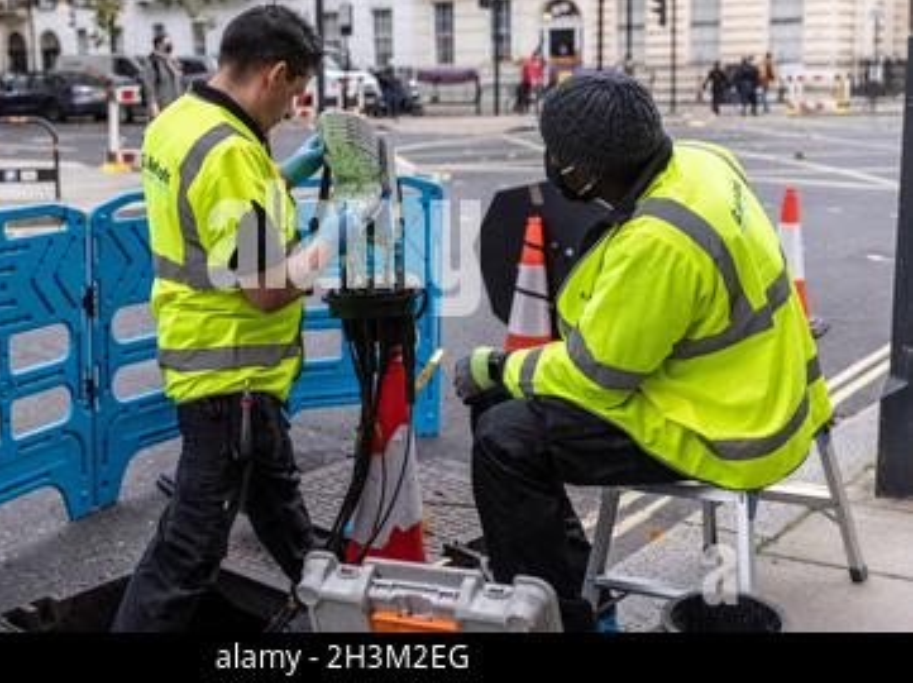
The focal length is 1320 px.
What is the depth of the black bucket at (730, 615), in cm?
342.4
